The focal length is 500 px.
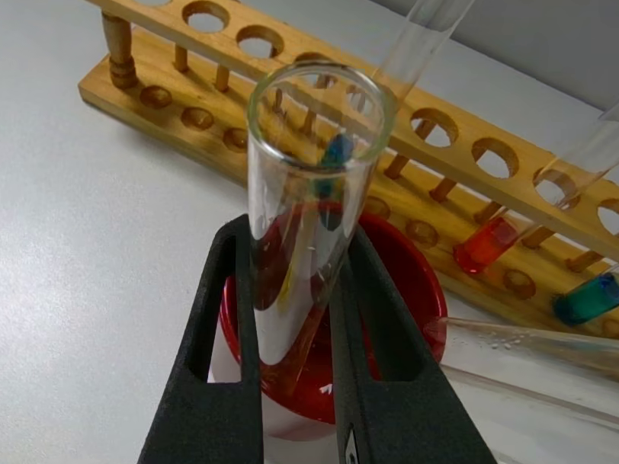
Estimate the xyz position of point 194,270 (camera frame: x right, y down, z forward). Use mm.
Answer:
(-62, 21, 260)

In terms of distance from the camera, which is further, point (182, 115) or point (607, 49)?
point (607, 49)

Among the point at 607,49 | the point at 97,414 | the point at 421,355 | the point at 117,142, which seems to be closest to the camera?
the point at 421,355

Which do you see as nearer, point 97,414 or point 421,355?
point 421,355

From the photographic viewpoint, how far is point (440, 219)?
0.990 feet

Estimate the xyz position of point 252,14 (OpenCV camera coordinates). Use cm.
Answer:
(-2.8, -10.4, 23.8)

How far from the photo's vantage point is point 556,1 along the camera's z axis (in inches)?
14.69

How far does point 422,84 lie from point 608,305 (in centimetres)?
19.8

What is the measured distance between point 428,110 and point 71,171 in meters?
0.194

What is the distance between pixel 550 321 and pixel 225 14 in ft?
0.772

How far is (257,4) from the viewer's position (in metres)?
0.385

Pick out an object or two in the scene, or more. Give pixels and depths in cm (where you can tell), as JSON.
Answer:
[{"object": "dark-red cup", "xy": [411, 290]}, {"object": "wooden rack", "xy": [441, 155], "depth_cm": 22.5}, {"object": "emptied clear glass test tube", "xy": [308, 199]}]

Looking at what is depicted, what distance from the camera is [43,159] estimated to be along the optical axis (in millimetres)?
270

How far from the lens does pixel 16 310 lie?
0.225 metres

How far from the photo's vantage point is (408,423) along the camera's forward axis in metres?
0.089

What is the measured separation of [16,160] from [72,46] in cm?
9.9

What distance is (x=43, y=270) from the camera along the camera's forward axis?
9.37 inches

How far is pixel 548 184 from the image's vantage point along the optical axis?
0.225 meters
